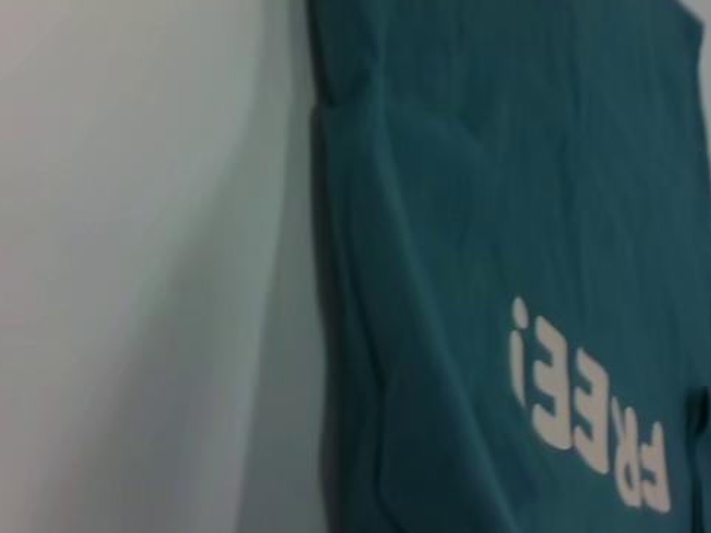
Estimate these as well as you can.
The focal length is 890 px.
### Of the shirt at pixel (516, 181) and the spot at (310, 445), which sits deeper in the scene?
the shirt at pixel (516, 181)

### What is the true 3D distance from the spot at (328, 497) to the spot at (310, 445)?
about 1.5cm

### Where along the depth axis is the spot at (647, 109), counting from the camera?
about 62.1cm

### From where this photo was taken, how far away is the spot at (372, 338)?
about 26.4cm

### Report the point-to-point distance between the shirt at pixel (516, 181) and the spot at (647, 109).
about 26.4cm

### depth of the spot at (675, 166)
about 64.7cm

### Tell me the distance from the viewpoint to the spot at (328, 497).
about 24.6cm

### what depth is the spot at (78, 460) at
about 18.4cm

